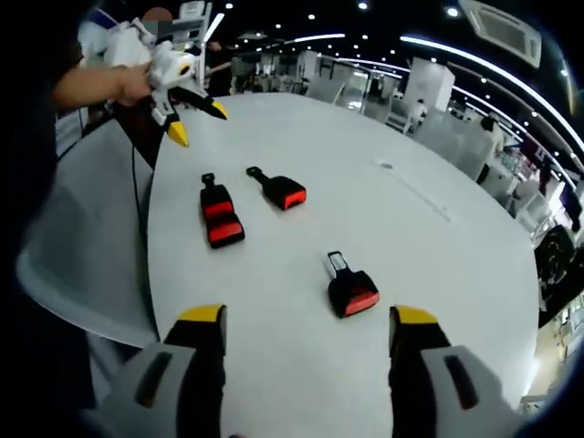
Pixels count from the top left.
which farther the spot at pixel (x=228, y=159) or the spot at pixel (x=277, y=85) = spot at pixel (x=277, y=85)
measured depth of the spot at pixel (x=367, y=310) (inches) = 8.2
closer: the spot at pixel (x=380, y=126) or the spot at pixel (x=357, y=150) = spot at pixel (x=357, y=150)
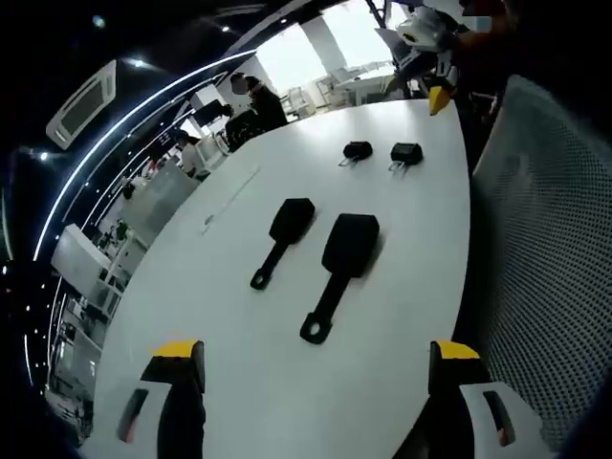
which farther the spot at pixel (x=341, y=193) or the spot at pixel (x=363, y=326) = spot at pixel (x=341, y=193)
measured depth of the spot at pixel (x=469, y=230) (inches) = 7.2
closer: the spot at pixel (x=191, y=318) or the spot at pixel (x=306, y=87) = spot at pixel (x=191, y=318)
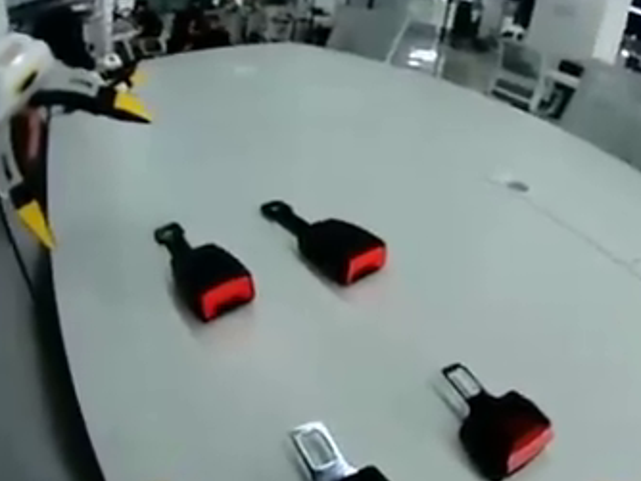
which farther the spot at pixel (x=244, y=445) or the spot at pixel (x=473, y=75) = spot at pixel (x=473, y=75)
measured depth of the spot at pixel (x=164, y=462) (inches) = 7.9
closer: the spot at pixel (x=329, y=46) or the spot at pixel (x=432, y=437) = spot at pixel (x=432, y=437)
